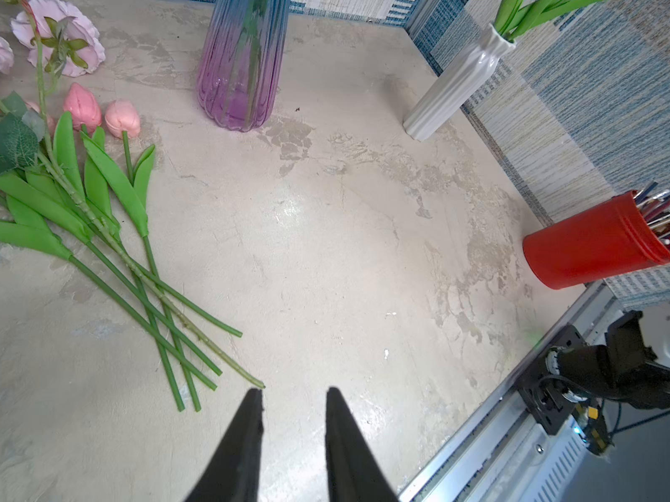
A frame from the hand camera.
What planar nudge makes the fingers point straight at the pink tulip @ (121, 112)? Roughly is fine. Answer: Left 19 centimeters, up 7 centimeters
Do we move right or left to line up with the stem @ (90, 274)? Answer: Left
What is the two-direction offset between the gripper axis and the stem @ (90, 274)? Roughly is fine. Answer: Left 19 centimeters, down 5 centimeters
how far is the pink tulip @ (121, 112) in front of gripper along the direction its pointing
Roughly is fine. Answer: About 28 centimeters
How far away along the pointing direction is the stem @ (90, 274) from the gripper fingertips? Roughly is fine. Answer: About 16 centimeters
